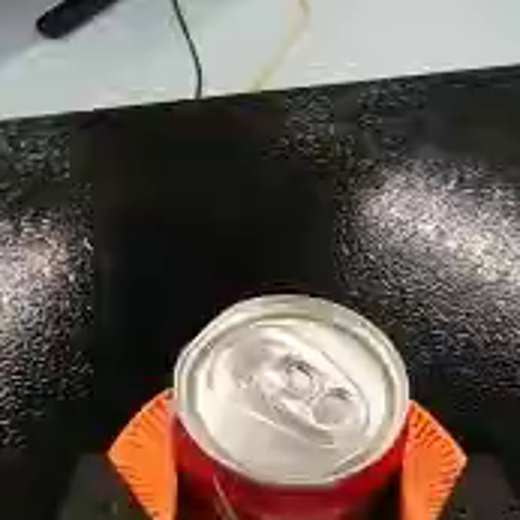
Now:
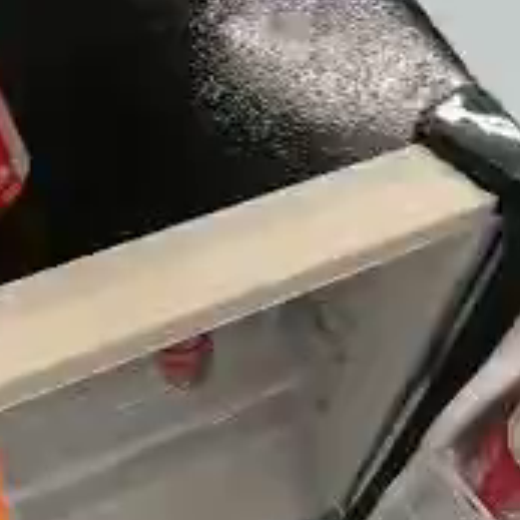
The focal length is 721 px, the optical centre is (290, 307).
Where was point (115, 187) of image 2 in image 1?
out of view
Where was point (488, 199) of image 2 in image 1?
out of view
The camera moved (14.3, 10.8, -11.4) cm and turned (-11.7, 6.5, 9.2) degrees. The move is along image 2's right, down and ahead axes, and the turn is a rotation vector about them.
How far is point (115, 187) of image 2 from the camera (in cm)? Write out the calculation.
In image 1: out of view, so can't triangulate
Estimated depth ≈ 37.9 cm
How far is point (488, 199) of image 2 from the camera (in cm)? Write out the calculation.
In image 1: out of view, so can't triangulate
Estimated depth ≈ 38.5 cm
